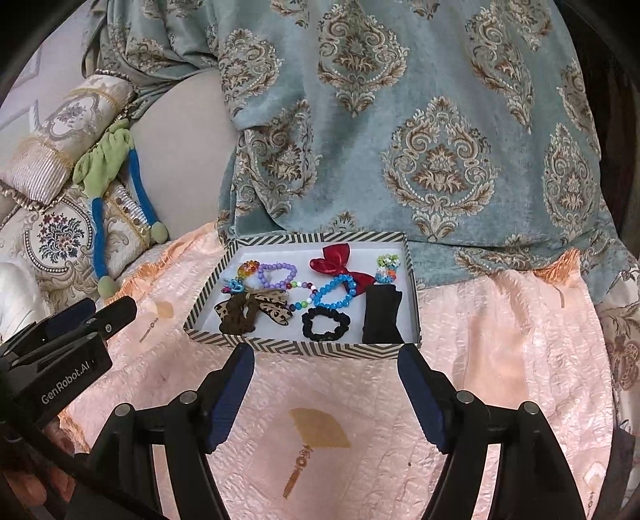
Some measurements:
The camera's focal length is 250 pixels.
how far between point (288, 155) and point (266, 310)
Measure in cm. From point (288, 155) to point (266, 310) it is 32.9cm.
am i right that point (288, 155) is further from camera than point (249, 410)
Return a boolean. true
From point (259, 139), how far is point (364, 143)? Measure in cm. Going straight from point (259, 139) to point (364, 143) covers 20.4cm.
